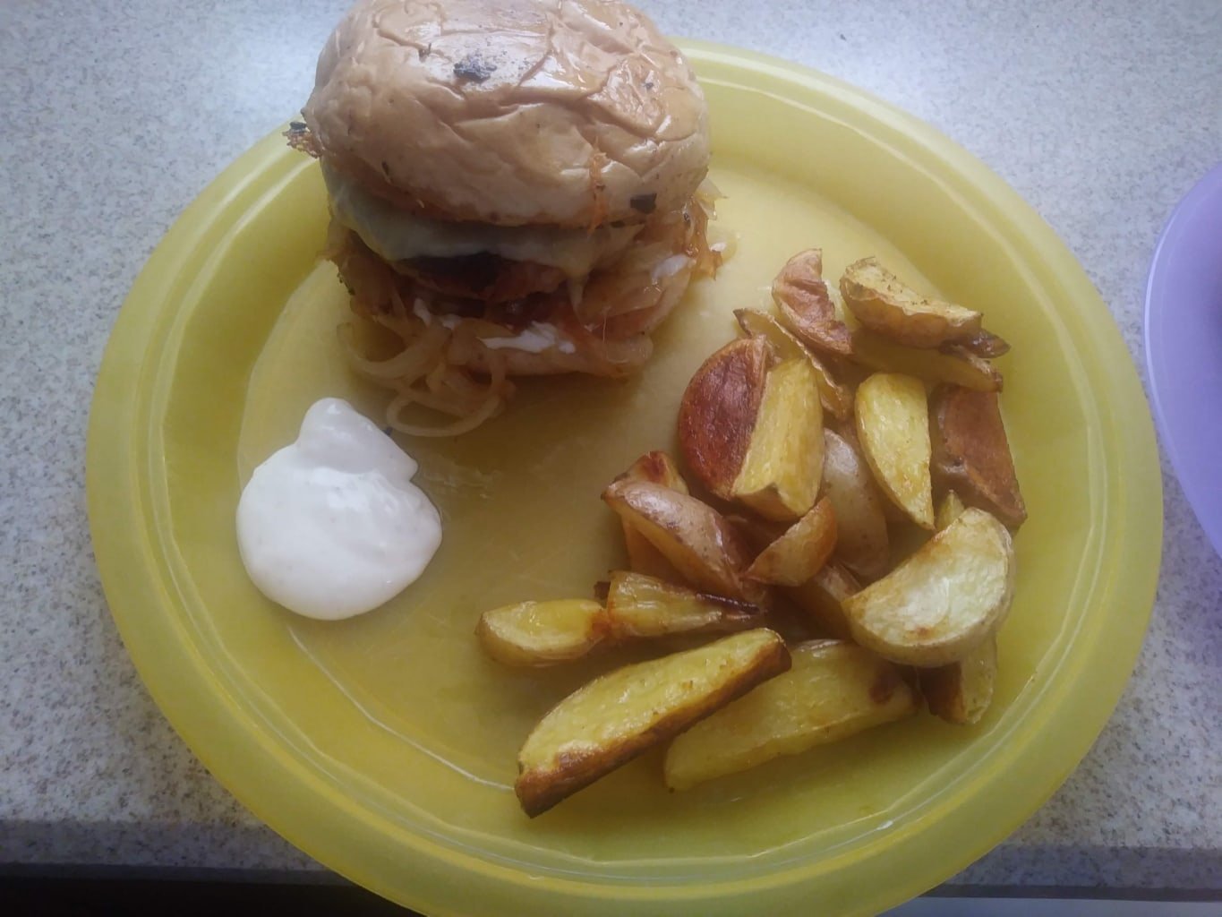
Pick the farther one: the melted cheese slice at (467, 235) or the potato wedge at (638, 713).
I think the melted cheese slice.

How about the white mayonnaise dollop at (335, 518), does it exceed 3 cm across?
yes

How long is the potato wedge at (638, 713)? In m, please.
around 0.064 m

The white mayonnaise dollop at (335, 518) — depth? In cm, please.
29.8 cm.

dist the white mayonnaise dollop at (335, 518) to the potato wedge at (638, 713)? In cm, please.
They're about 9.2 cm apart.

